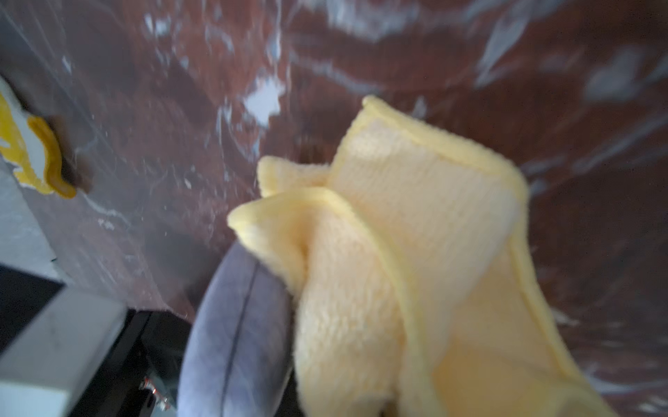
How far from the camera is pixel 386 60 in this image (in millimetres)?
68

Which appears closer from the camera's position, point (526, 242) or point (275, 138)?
point (526, 242)

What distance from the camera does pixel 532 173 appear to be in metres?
0.06

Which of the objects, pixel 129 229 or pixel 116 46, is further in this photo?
pixel 129 229

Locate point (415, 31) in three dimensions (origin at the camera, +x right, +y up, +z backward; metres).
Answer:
(0.023, 0.044, -0.062)

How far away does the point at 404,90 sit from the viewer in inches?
2.69

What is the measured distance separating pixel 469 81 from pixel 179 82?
0.12 meters

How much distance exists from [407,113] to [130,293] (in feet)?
1.20

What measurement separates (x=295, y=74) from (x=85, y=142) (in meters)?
0.22

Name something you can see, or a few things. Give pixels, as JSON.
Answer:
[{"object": "cloth", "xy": [415, 270]}, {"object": "case", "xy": [235, 325]}]

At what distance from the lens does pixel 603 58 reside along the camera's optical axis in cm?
4.9

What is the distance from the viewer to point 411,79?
2.62 inches

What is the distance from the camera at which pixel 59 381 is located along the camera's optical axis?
6.9cm

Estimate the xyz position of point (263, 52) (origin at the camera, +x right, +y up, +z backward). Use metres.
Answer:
(-0.024, 0.053, -0.086)

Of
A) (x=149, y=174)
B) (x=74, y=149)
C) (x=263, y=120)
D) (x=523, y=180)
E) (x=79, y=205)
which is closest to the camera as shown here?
(x=523, y=180)

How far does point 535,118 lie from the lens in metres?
0.06

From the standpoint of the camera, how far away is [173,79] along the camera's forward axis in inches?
4.48

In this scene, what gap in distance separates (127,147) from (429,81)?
19.1 centimetres
